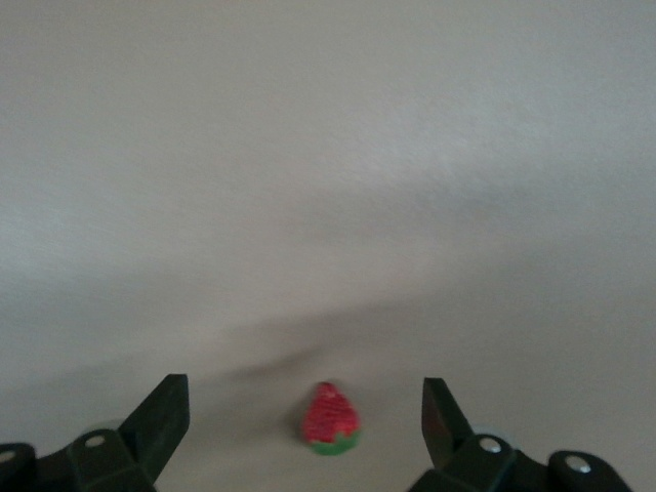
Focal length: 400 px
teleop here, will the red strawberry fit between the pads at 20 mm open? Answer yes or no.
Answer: No.
